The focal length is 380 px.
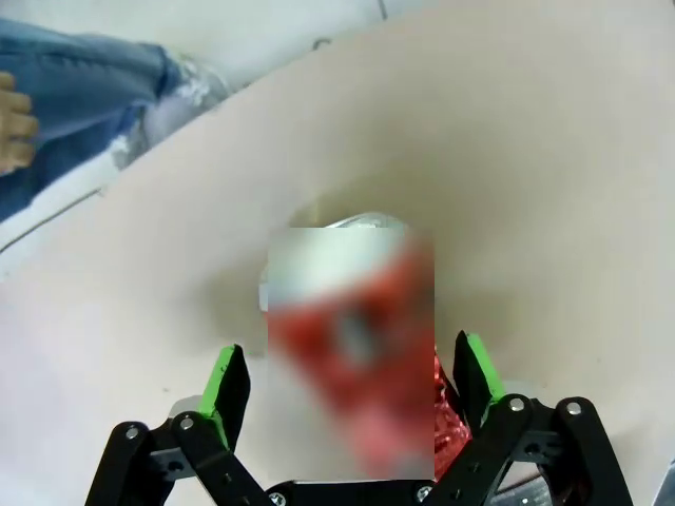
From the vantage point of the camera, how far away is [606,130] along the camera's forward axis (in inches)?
4.74

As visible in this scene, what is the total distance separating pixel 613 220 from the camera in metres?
0.135

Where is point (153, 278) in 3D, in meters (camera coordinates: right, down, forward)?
(-0.078, 0.008, 0.149)

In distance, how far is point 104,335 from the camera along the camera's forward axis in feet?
0.531

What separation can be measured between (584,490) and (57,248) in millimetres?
213

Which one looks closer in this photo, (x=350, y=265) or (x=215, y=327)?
(x=350, y=265)

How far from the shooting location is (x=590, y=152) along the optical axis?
125 millimetres

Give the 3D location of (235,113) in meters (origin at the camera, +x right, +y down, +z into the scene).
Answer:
(-0.035, -0.051, 0.123)

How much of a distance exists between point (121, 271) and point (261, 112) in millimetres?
91

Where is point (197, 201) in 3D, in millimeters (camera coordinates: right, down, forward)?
(-52, -22, 136)

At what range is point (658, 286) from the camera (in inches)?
5.81

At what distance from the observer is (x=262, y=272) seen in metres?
0.146

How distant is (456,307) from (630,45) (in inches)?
5.39

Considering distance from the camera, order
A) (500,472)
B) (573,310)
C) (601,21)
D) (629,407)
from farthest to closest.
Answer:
(629,407), (573,310), (601,21), (500,472)

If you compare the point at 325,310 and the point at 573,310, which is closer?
the point at 325,310

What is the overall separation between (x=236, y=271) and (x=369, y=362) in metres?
0.067

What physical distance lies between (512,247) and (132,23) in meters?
0.888

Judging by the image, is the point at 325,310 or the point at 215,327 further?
the point at 215,327

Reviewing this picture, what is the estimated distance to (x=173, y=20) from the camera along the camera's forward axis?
0.650 m

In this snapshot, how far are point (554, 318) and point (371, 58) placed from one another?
0.439 ft

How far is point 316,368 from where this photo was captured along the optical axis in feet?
0.363

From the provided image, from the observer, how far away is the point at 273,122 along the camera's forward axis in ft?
0.409

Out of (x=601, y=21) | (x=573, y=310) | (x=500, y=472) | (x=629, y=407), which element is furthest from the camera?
(x=629, y=407)
